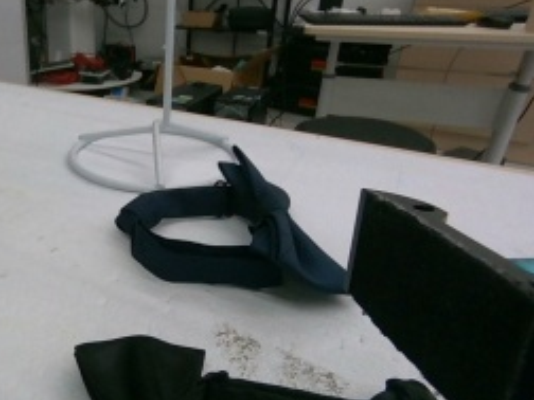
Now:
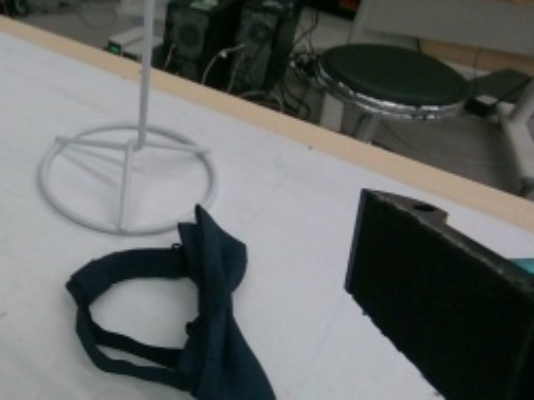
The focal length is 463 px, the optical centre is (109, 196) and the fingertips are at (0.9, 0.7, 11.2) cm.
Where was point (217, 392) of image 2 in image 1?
[298, 263]
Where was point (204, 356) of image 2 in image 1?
[277, 238]
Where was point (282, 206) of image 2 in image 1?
[307, 170]
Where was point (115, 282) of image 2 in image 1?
[164, 217]
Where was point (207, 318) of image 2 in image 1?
[270, 215]
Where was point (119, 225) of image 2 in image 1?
[157, 182]
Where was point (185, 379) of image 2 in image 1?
[262, 262]
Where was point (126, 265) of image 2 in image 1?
[173, 202]
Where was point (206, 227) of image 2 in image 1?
[249, 164]
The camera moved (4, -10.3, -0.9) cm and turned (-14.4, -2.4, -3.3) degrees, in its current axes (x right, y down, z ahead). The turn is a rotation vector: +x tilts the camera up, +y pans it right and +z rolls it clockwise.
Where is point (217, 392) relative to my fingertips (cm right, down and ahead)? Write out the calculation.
Same point in image 1: (298, 263)
Lens distortion: small
With the camera's turn undone = (298, 263) rotated by (14.4, 2.4, 3.3) degrees = (319, 158)
Shift in y = 158 - 392 = -234 px
Pixels from centre = 158 - 196 = -38 px
Depth = (focal length × move down - pixels from centre × move ahead) / shift = (463 × (-10.3) - (-38) × (-0.9)) / (-234) = (-4768.9 - 34.2) / (-234) = -4803.1 / (-234) = 20.5 cm
Right of the camera = (x - centre x) × depth / focal length = (217 - 109) × 20.5 / 463 = 4.8 cm
Down from the camera = (y - centre y) × depth / focal length = (392 - 196) × 20.5 / 463 = 8.7 cm
From the fingertips = (right, down, depth) - fingertips = (4.8, 8.7, 20.5) - (0.9, 0.7, 11.2) = (3.9, 8.0, 9.3) cm
If I closed now, would that point be between the fingertips? no
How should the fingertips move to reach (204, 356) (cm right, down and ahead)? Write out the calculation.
Same point in image 1: (277, 238)
Lens distortion: small
With the camera's turn undone = (277, 238) rotated by (14.4, 2.4, 3.3) degrees = (301, 131)
Shift in y = 131 - 356 = -225 px
Pixels from centre = 131 - 196 = -65 px
Depth = (focal length × move down - pixels from centre × move ahead) / shift = (463 × (-10.3) - (-65) × (-0.9)) / (-225) = (-4768.9 - 58.5) / (-225) = -4827.4 / (-225) = 21.5 cm
Right of the camera = (x - centre x) × depth / focal length = (204 - 109) × 21.5 / 463 = 4.4 cm
Down from the camera = (y - centre y) × depth / focal length = (356 - 196) × 21.5 / 463 = 7.4 cm
From the fingertips = (right, down, depth) - fingertips = (4.4, 7.4, 21.5) - (0.9, 0.7, 11.2) = (3.5, 6.7, 10.3) cm
If I closed now, would that point be between the fingertips? no
